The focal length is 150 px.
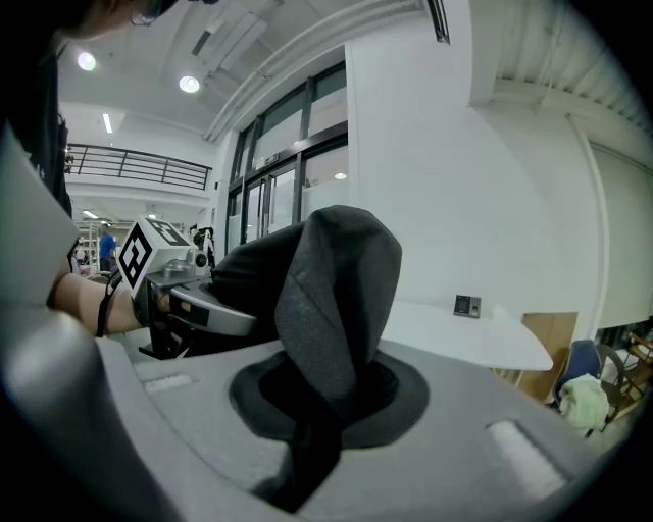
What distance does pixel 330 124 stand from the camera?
1.807 metres

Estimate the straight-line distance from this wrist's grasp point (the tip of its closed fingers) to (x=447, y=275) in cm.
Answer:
117.3

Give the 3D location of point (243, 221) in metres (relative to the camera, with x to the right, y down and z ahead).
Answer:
(-1.654, -0.717, 2.770)

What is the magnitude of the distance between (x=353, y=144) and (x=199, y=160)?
4686 millimetres

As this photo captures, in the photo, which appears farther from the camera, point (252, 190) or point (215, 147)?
point (215, 147)

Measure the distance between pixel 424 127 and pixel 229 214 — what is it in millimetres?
3931

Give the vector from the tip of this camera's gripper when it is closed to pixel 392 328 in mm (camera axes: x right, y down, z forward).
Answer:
(315, 285, 562)

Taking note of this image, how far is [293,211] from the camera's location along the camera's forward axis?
6.669 ft

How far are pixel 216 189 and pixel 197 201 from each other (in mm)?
978

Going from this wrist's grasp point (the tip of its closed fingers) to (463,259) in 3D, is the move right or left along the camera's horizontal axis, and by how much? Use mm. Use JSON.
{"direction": "right", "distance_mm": 939}

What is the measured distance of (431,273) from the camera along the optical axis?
983mm

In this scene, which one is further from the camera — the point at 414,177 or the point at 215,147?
the point at 215,147

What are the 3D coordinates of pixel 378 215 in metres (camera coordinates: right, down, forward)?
(0.407, -0.345, 1.191)

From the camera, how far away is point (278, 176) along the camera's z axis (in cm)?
233.1

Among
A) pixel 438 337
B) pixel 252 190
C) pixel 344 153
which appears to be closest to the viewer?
pixel 438 337

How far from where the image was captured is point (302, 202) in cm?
202.5

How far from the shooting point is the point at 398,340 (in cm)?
55.8

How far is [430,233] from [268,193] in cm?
240.0

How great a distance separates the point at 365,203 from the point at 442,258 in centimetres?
73.6

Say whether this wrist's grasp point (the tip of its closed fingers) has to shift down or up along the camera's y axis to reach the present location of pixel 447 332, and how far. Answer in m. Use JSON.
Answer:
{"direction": "down", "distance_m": 0.285}

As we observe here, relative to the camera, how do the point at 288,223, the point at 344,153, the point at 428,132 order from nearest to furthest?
the point at 428,132 < the point at 344,153 < the point at 288,223

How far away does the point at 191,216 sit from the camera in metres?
4.099

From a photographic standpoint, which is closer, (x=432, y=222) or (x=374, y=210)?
(x=432, y=222)

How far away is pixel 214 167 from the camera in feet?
11.049

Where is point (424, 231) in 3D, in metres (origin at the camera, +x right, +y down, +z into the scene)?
(0.708, -0.192, 1.008)

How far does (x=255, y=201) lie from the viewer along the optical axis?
263.0 cm

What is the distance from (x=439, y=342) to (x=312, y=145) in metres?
2.375
